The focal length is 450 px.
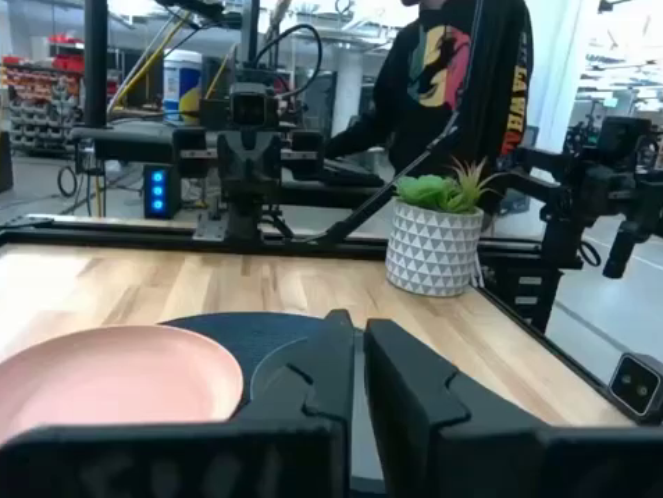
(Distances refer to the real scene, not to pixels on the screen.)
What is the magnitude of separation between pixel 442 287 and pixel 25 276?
1.600 feet

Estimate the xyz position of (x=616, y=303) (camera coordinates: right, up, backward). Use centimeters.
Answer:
(162.0, -31.3, -257.3)

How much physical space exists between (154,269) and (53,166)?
403.0cm

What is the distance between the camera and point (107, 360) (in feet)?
1.085

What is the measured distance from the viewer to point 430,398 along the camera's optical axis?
66mm

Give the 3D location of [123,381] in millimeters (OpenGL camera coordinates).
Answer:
(-152, -97, -322)

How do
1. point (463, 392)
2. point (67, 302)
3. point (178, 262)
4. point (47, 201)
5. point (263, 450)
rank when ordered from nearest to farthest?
1. point (263, 450)
2. point (463, 392)
3. point (67, 302)
4. point (178, 262)
5. point (47, 201)

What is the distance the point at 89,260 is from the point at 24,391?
27.5cm

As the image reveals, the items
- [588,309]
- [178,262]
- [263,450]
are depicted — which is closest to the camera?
[263,450]

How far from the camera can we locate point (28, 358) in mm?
300

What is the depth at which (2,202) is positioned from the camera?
3011 millimetres

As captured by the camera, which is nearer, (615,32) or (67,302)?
(67,302)

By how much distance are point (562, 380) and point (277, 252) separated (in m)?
0.415

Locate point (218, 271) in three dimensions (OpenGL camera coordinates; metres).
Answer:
(-0.140, -0.029, -0.555)

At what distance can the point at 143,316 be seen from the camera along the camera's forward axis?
44.2 centimetres

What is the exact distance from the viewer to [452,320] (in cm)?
50.2

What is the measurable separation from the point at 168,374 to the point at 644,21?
447.6 centimetres

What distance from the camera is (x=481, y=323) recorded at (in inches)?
19.85

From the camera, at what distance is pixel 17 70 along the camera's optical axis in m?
3.494

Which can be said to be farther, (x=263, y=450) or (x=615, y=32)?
(x=615, y=32)

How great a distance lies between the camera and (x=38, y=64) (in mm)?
3514

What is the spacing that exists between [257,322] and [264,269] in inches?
5.49

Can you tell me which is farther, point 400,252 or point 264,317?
point 400,252
